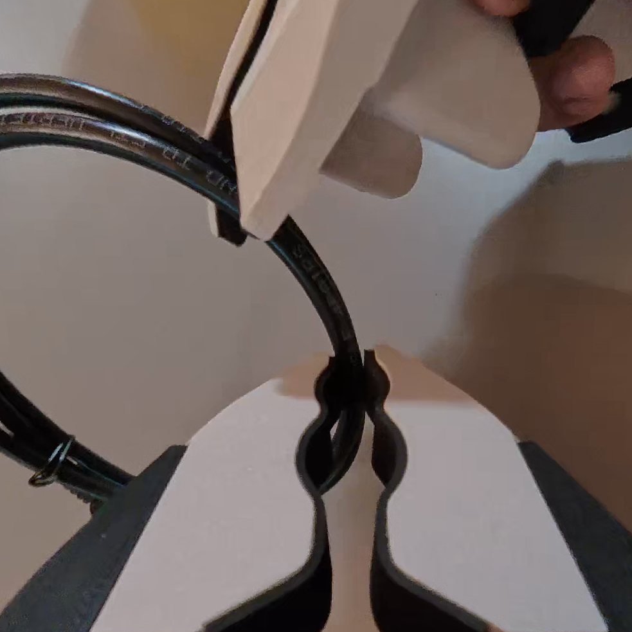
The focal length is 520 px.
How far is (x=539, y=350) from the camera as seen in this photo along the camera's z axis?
0.181 metres

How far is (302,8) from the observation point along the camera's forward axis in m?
0.098

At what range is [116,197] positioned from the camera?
1.005 feet

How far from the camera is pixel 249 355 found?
23.0 cm

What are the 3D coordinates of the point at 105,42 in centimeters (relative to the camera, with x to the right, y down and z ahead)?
(-12.7, -16.2, 36.8)

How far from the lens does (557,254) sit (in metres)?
0.194

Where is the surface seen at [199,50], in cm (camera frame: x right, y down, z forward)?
(-6.2, -14.3, 32.7)

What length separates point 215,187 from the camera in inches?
4.40

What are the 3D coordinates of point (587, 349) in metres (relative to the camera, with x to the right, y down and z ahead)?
(0.096, 0.013, 0.175)

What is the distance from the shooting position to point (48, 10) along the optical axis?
410mm

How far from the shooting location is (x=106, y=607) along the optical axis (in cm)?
6.5

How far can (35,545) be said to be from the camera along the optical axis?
233mm
